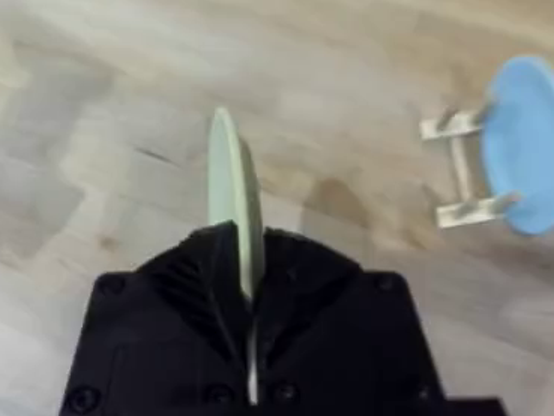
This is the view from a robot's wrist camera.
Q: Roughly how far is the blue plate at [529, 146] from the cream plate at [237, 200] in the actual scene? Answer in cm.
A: Around 25.5 cm, point to point.
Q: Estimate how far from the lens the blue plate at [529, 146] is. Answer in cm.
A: About 36.3 cm from the camera.
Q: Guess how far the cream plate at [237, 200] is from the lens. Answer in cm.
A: Maybe 18.2 cm.
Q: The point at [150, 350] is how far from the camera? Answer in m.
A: 0.125 m, roughly.
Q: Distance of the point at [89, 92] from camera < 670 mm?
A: yep
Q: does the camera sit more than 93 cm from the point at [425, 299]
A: nope
